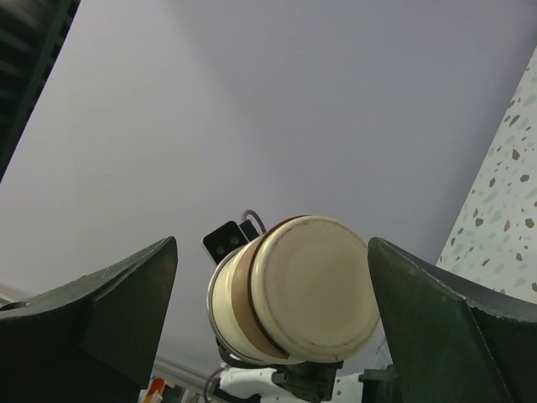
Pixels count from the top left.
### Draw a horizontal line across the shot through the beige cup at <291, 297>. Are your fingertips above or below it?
above

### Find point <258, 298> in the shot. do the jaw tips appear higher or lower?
higher

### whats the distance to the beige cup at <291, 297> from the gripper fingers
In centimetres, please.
2.4

